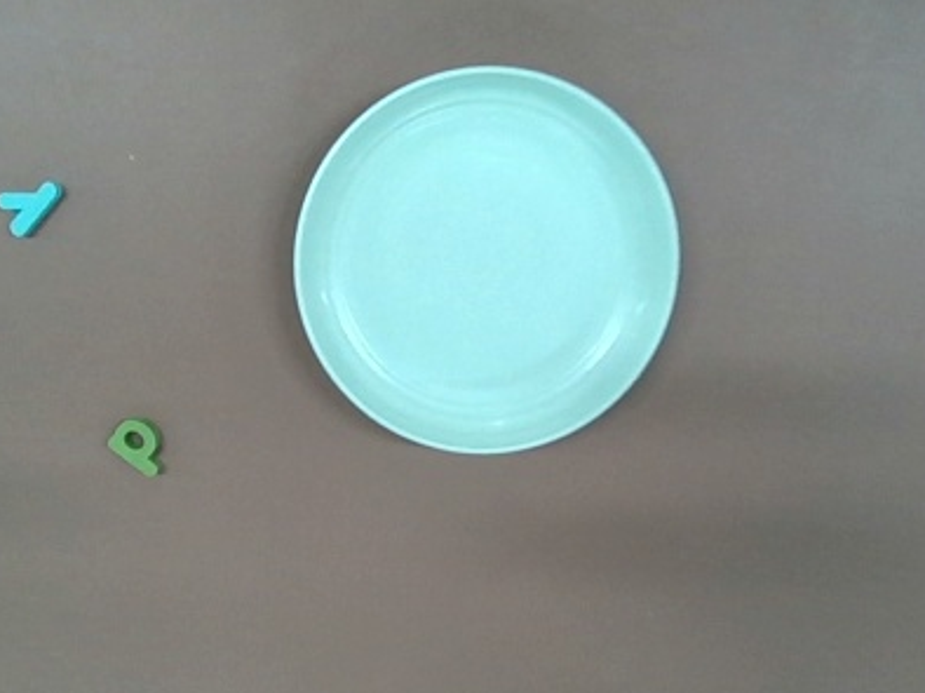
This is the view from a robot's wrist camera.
**Question:** Would the green plate at pixel (487,259) make it through a 35 centimeters-wide passage?
**Answer:** yes

**Question:** Depth of the green plate at pixel (487,259) from the viewer (centimeters)? Roughly is fine.
**Answer:** 49

